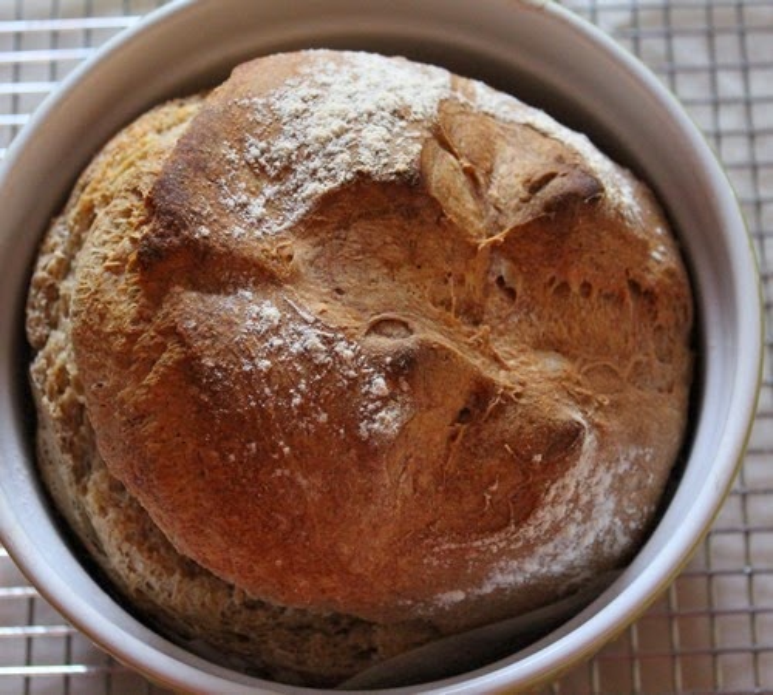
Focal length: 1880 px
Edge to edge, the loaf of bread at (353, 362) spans 19 cm.
